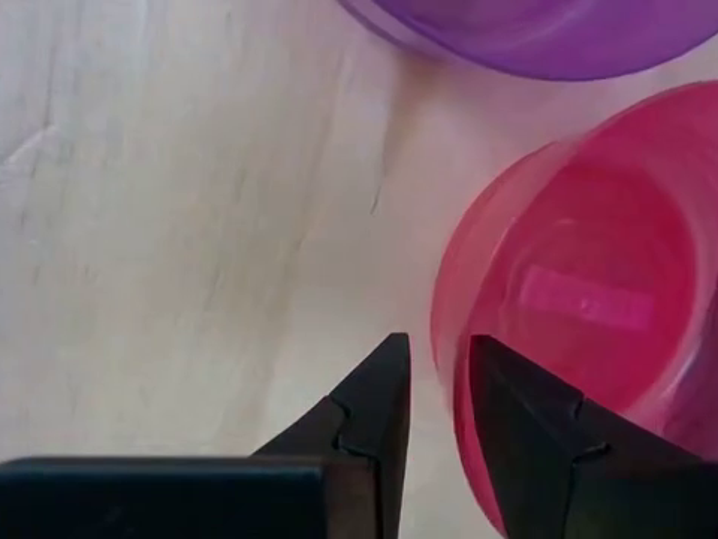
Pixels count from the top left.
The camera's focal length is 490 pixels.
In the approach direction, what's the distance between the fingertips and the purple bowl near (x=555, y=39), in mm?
The purple bowl near (x=555, y=39) is 41 mm ahead.
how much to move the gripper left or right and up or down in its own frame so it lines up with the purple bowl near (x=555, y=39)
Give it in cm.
It's 3.2 cm right and 7.0 cm up.
